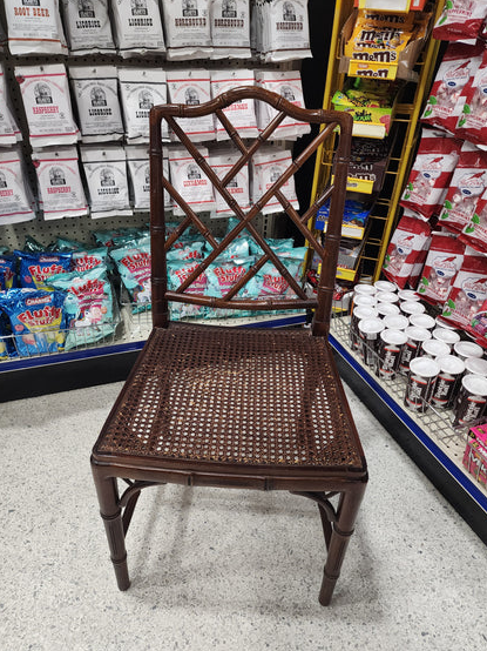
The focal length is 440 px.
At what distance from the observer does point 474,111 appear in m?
1.57

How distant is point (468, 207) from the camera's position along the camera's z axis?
1694mm

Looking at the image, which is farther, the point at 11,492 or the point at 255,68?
the point at 255,68

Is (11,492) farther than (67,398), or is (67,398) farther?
(67,398)

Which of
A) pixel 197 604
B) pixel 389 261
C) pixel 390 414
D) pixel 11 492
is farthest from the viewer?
pixel 389 261

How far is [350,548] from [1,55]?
7.03 ft

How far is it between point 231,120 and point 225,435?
4.46 feet

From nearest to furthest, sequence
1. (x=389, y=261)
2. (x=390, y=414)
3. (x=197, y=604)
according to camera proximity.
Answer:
1. (x=197, y=604)
2. (x=390, y=414)
3. (x=389, y=261)

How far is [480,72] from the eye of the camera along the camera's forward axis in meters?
1.53

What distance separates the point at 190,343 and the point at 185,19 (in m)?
1.23

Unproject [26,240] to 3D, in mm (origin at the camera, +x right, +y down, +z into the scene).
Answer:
(-989, -387, 1989)

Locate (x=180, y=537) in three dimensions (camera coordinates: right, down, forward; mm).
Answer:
(-196, 655, 1348)

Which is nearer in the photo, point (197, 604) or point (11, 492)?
point (197, 604)

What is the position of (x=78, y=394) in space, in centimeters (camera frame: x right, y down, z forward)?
(-72, 30, 190)

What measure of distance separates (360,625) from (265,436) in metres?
0.62

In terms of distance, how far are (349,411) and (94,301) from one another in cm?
123

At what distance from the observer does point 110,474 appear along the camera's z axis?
0.91 m

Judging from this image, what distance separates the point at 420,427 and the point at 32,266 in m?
1.67

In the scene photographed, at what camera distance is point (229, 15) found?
1.69 metres

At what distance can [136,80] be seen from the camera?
1.67 meters

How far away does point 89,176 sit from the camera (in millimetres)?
1784

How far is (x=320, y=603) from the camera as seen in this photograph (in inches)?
46.7

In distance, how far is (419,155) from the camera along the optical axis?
1.86 metres
